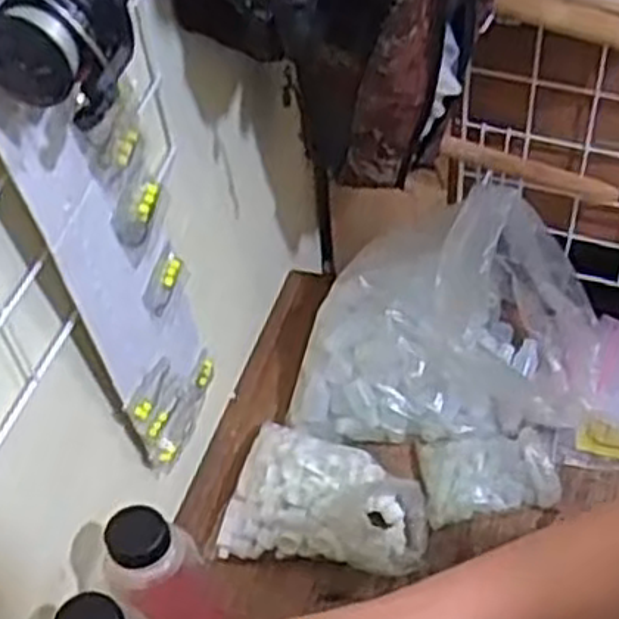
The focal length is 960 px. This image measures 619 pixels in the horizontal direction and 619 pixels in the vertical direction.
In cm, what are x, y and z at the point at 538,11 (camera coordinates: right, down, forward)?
(17.8, -22.5, 76.3)

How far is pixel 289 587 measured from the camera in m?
0.787

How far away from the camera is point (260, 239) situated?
0.926 m

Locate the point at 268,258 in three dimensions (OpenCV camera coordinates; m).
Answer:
(-0.037, -0.046, 0.956)

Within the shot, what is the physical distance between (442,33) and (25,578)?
478 millimetres

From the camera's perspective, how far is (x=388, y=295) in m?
0.844

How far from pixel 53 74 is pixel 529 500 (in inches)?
21.09

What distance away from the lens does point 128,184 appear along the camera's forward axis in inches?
23.73

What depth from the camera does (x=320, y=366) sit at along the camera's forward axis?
34.06 inches

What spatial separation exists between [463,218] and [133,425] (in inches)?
12.09

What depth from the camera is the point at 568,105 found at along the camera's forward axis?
0.857 m

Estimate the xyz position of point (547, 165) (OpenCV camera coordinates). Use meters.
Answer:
(0.225, -0.132, 0.910)

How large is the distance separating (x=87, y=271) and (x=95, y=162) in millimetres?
65

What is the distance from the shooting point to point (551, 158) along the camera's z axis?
35.64 inches

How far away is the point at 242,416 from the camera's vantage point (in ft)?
2.994

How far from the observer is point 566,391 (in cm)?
88.5
